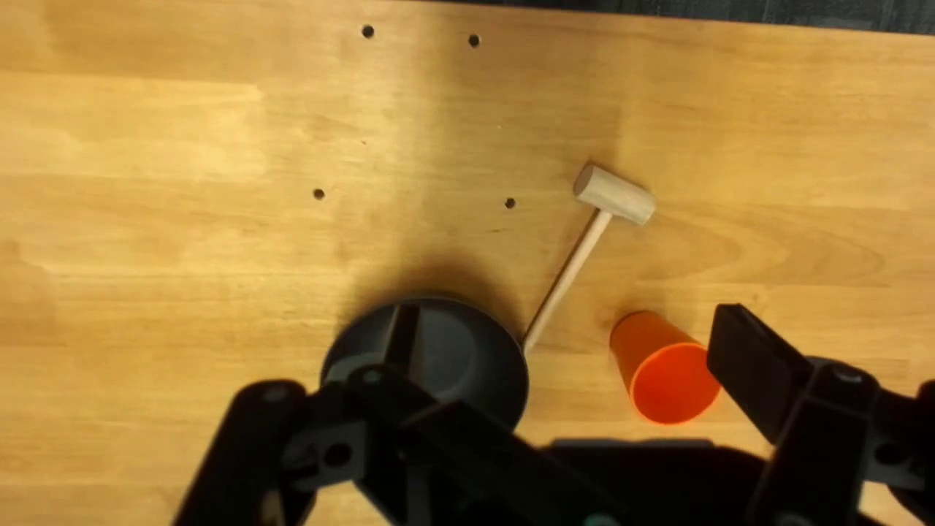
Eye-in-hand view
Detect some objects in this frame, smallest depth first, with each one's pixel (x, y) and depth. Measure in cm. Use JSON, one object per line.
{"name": "wooden mallet", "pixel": [612, 196], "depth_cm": 43.6}
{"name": "orange cup", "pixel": [665, 373], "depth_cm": 49.2}
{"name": "black bowl", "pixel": [469, 356], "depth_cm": 50.3}

